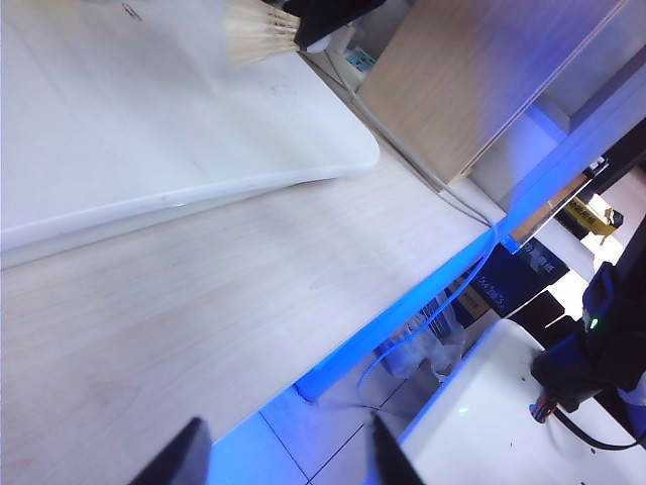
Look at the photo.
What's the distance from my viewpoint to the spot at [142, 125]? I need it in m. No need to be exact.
Depth: 0.36 m.
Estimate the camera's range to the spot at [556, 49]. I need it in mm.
528 mm or so.
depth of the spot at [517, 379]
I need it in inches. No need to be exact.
The depth is 19 in.
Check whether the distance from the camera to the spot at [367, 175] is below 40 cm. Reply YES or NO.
NO
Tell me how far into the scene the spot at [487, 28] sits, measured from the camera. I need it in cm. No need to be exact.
About 57 cm.
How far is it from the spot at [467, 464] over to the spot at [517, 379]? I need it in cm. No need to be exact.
Roughly 13 cm in a straight line.
